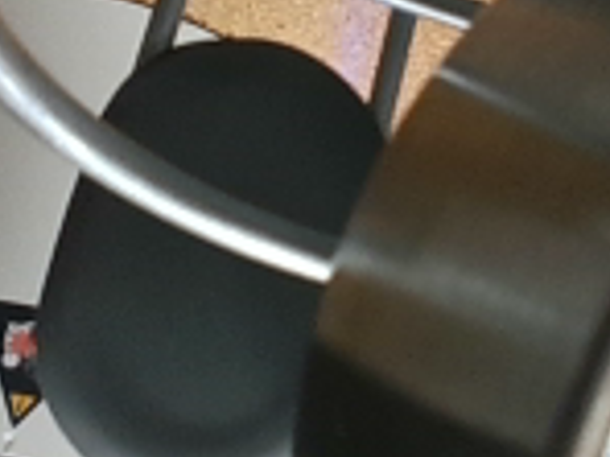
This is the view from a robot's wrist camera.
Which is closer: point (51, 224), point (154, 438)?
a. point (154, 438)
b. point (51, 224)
a. point (154, 438)
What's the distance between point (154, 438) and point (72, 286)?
2.0 cm
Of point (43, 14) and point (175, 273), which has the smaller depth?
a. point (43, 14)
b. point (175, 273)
b. point (175, 273)
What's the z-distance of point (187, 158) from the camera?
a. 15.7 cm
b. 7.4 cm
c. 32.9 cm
a. 15.7 cm
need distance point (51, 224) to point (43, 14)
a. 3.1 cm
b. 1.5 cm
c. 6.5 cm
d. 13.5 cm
c. 6.5 cm
